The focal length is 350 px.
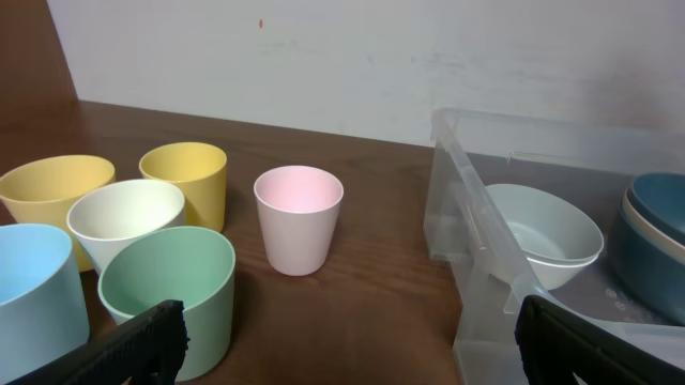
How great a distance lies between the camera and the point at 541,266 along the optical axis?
29.6cm

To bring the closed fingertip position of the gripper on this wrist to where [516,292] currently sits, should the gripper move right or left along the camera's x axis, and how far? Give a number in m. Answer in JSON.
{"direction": "right", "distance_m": 0.078}

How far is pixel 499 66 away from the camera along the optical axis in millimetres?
529

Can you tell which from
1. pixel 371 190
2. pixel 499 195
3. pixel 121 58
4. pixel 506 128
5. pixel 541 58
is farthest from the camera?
pixel 121 58

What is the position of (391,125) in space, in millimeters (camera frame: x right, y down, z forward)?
(79, -117, 600)

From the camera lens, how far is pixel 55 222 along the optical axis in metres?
0.268

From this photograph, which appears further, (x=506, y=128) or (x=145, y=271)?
(x=506, y=128)

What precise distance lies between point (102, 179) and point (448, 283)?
335 mm

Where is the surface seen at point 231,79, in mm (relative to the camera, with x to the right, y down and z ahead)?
(-195, -195, 594)

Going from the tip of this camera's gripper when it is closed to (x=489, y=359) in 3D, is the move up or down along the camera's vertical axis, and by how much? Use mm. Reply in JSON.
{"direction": "down", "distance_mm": 70}

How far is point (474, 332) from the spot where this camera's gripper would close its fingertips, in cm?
17.6

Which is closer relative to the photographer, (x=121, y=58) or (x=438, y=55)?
(x=438, y=55)

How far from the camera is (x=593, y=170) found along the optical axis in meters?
0.378

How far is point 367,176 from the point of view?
0.506m

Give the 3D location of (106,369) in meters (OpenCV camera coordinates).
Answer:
(-0.046, 0.034, 0.066)

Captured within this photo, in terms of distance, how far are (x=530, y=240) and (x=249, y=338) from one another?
0.300 meters

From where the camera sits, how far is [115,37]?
0.584 meters

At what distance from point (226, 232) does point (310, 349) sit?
6.56 inches

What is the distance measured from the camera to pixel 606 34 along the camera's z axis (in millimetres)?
489

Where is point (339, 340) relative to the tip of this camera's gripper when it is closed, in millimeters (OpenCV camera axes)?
(-3, 84, 181)

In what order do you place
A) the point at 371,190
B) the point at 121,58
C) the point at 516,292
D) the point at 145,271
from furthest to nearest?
1. the point at 121,58
2. the point at 371,190
3. the point at 145,271
4. the point at 516,292

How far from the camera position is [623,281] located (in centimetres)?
35.6

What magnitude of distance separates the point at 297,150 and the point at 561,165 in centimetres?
36.2

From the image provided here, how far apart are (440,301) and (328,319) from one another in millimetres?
106

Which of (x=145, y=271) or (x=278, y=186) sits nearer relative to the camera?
(x=145, y=271)

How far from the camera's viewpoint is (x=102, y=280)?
0.650 feet

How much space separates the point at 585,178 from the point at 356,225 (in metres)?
0.261
